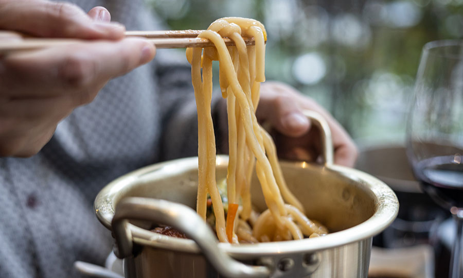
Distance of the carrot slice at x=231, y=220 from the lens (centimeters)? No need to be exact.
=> approximately 38 cm
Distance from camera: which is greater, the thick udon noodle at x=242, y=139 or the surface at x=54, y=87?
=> the thick udon noodle at x=242, y=139
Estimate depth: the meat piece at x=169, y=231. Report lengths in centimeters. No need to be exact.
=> approximately 38 cm
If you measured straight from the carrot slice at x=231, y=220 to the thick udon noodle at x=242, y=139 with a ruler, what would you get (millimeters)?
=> approximately 57 mm
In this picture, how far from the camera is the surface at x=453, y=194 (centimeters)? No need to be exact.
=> approximately 42 cm
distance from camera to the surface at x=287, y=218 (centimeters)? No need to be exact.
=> approximately 40 cm
